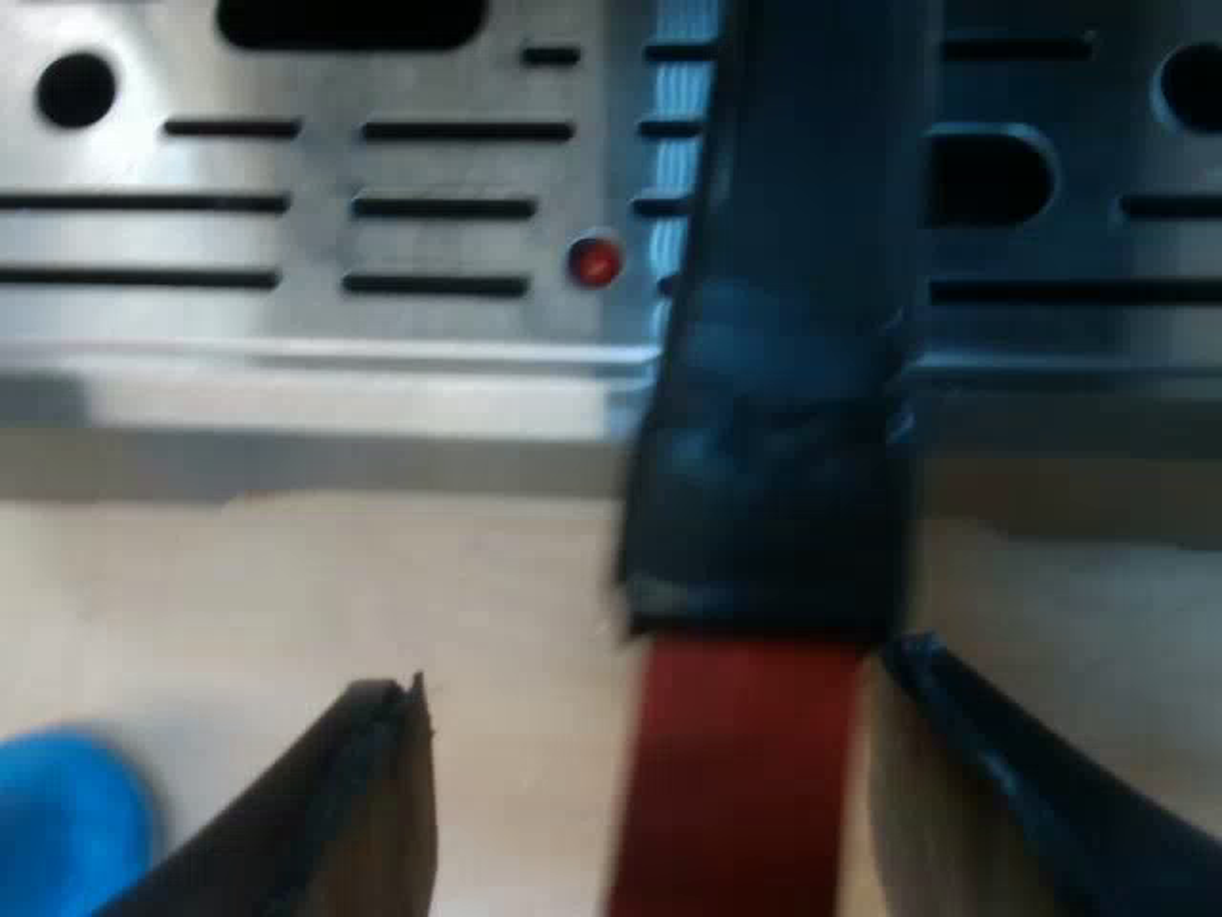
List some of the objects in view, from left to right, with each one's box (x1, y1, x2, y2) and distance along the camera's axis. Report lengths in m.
perforated metal tray: [0, 0, 1222, 493], 0.229 m
black and red handle: [609, 0, 936, 917], 0.098 m

